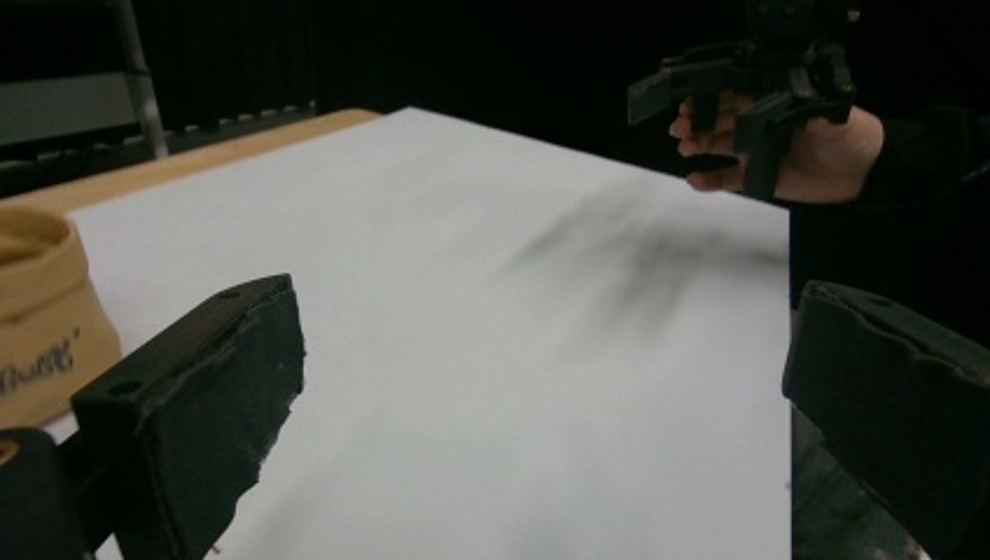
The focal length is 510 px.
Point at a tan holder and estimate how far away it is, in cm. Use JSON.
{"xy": [59, 341], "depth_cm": 21.3}
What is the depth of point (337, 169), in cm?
50.3
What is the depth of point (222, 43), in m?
2.058
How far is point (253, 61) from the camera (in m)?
2.200
